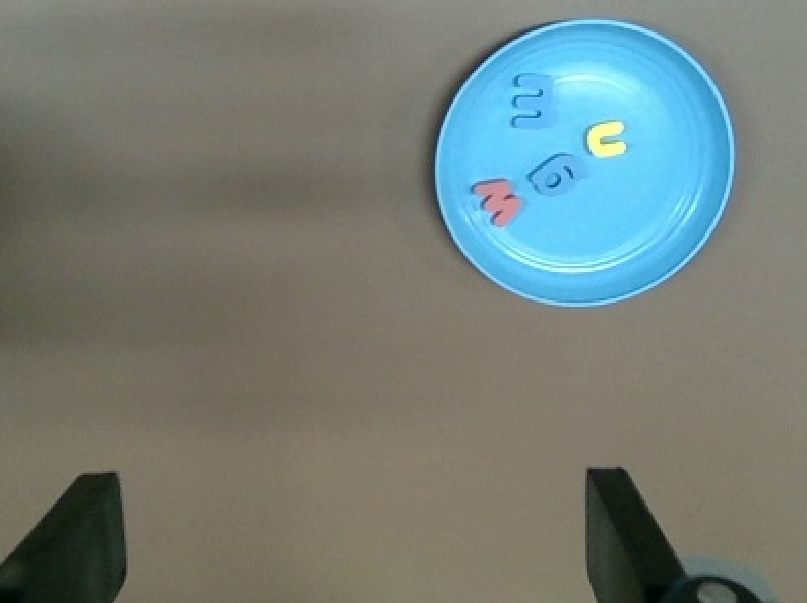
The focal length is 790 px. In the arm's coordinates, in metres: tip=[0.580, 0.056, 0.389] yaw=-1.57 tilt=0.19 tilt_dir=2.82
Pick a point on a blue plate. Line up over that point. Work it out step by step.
Blue plate: at (588, 143)
Where the gripper would land: (420, 117)
Gap right in the image ~ 0.114 m
Gap up in the image ~ -0.017 m
Image right, in the arm's axes = (cos(yaw), sin(yaw)) = (cos(-1.57), sin(-1.57)) = (0.001, -1.000)
Image up, in the arm's axes = (-sin(yaw), cos(yaw)) = (1.000, 0.001)
Move = gap right * image right + gap up * image up = 0.114 * (0.001, -1.000) + (-0.017) * (1.000, 0.001) = (-0.017, -0.114) m
Goal = tip + move = (0.580, 0.056) + (-0.017, -0.114) = (0.563, -0.058) m
Distance to move = sqrt((-0.017)**2 + (-0.114)**2) = 0.115 m
Lined up before the move (within 0.02 m)? 0.115 >= 0.02, so no
